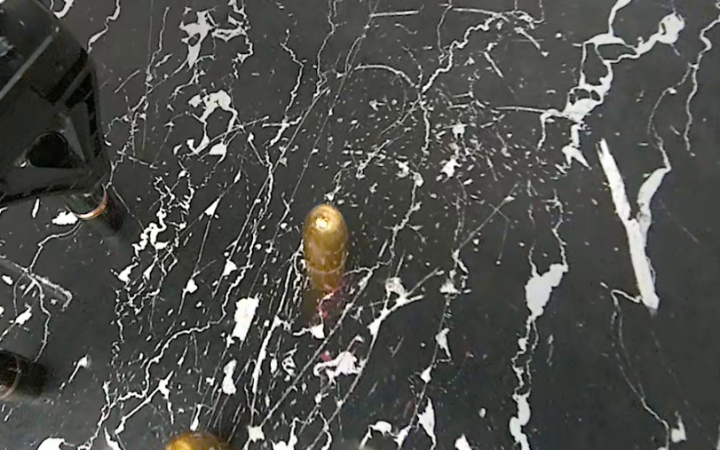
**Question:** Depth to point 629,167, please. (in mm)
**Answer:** approximately 335 mm

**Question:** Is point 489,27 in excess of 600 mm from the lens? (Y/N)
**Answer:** N

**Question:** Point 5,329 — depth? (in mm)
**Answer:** approximately 288 mm

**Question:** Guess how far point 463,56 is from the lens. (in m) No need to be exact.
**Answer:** approximately 0.35 m

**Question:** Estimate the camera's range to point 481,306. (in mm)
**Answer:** approximately 308 mm

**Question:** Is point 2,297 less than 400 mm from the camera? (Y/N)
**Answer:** Y

